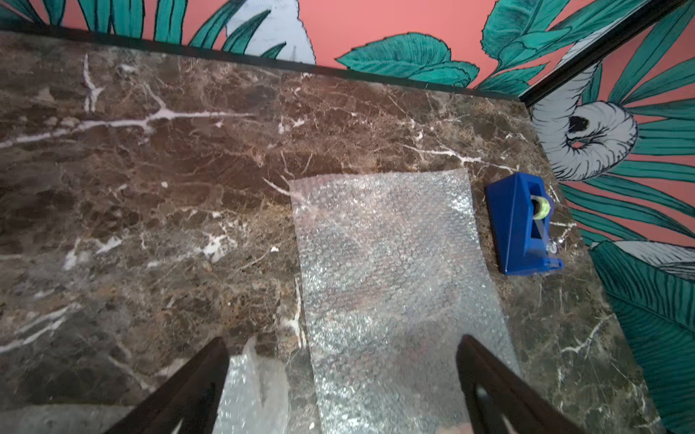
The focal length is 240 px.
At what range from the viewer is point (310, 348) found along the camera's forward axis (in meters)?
0.270

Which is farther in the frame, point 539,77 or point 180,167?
point 539,77

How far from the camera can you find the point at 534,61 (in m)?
0.525

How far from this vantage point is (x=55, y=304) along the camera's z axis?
0.685 feet

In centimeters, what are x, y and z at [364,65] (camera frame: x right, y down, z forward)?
(4.2, -25.2, 45.0)

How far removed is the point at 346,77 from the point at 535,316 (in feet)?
1.629

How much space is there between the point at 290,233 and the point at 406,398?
0.233 metres

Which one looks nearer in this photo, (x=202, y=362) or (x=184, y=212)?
(x=202, y=362)

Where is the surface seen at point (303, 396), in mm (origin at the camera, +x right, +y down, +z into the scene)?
(-40, 182, 254)

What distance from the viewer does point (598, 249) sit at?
20.95 inches

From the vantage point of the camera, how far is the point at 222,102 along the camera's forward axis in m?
0.319

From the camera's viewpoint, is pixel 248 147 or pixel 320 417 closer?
pixel 320 417

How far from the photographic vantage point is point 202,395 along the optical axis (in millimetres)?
80

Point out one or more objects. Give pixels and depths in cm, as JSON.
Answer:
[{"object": "sheet", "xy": [390, 263], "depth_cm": 33.9}, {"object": "blue tape dispenser", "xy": [521, 225], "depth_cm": 38.4}]

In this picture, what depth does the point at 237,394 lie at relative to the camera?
235 mm

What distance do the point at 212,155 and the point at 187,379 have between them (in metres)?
0.272

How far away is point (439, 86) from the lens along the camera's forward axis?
504mm

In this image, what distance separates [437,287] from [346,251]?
0.486ft
